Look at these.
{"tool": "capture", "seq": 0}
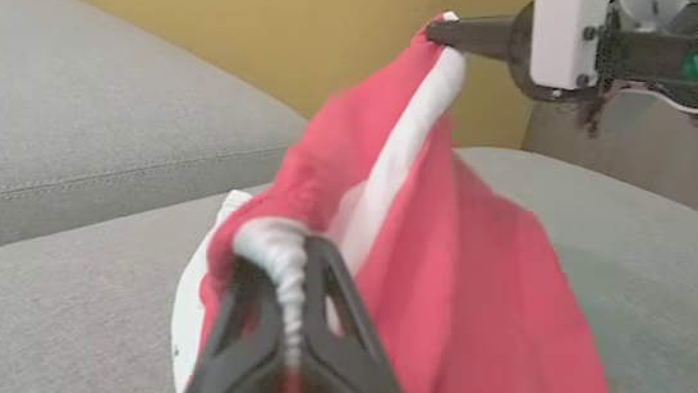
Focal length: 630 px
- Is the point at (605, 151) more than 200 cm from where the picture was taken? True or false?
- False.
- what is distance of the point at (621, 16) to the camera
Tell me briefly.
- The camera sees the point at (621, 16) at a depth of 26.6 cm.
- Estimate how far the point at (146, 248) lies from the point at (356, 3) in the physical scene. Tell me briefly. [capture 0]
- As the crow flies, the point at (356, 3) to the point at (146, 248) is 48.7 cm.
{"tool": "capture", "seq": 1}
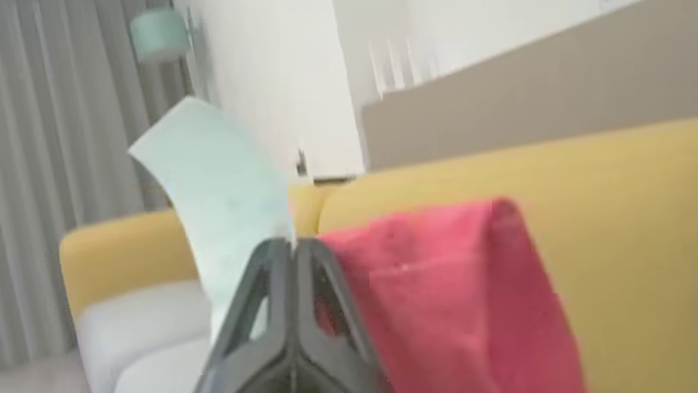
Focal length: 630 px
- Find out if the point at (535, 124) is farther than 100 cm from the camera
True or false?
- True.
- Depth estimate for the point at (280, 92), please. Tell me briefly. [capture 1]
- The point at (280, 92) lies at roughly 247.9 cm from the camera.
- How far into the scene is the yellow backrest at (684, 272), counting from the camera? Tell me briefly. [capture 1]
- Relative to the camera, the yellow backrest at (684, 272) sits at a depth of 75.7 cm.
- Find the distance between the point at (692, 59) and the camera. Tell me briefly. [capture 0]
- The range from the camera to the point at (692, 59) is 24.4 cm.
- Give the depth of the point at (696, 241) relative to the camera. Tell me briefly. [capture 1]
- Along the camera's viewing axis, the point at (696, 241) is 74.7 cm out.
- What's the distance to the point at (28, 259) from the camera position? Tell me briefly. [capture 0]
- The point at (28, 259) has a depth from the camera of 31.3 cm.
